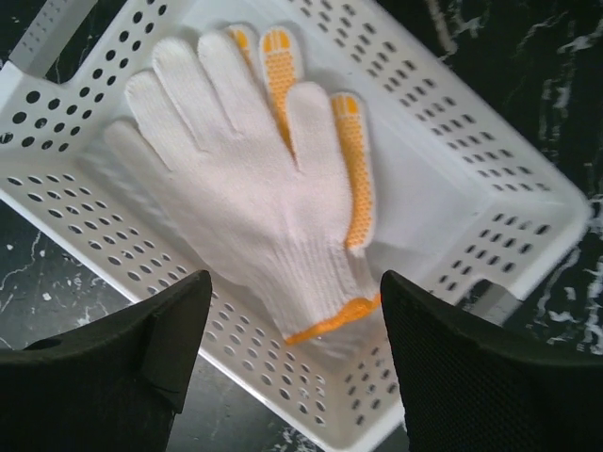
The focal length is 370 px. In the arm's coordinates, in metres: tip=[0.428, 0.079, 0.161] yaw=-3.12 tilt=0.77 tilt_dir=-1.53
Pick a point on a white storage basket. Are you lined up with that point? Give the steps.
White storage basket: pixel (443, 122)
Going straight down, the gripper lands at: (301, 241)
Error right in the picture ≈ 0.091 m
Error up in the picture ≈ 0.080 m
Picture right, in the arm's axes = (cos(yaw), sin(yaw)) = (cos(-3.12), sin(-3.12)) = (-1.000, -0.022)
Picture up, in the arm's axes = (-sin(yaw), cos(yaw)) = (0.022, -1.000)
Move = error right × picture right + error up × picture up = 0.091 × (-1.000, -0.022) + 0.080 × (0.022, -1.000) = (-0.089, -0.082) m
New position = tip + move = (0.428, 0.079) + (-0.089, -0.082) = (0.339, -0.003) m
Length of the move = √((-0.089)² + (-0.082)²) = 0.121 m
Lined up (within 0.02 m)? 0.121 ≥ 0.02, so no
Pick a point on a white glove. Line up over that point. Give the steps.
White glove: pixel (245, 188)
Going straight down, the gripper lands at: (301, 241)
Error right in the picture ≈ -0.041 m
Error up in the picture ≈ 0.038 m
Picture right, in the arm's axes = (cos(yaw), sin(yaw)) = (cos(-3.12), sin(-3.12)) = (-1.000, -0.022)
Picture up, in the arm's axes = (-sin(yaw), cos(yaw)) = (0.022, -1.000)
Move = error right × picture right + error up × picture up = -0.041 × (-1.000, -0.022) + 0.038 × (0.022, -1.000) = (0.042, -0.037) m
New position = tip + move = (0.428, 0.079) + (0.042, -0.037) = (0.470, 0.042) m
Length of the move = √(0.042² + (-0.037)²) = 0.056 m
Lined up before the move (within 0.02 m)? 0.056 ≥ 0.02, so no
